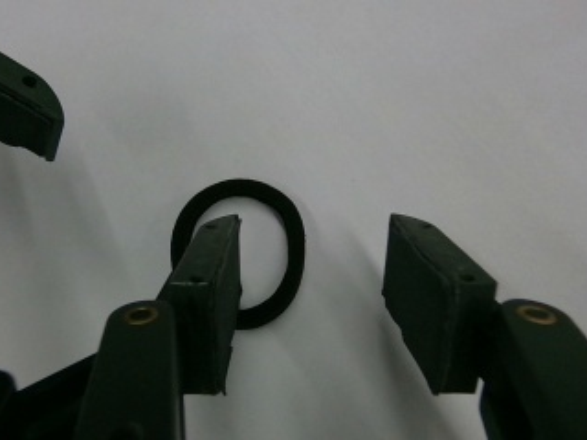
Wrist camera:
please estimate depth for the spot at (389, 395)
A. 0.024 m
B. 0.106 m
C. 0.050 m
B.
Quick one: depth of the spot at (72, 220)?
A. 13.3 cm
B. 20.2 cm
A.
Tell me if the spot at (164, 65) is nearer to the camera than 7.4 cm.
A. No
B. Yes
A.
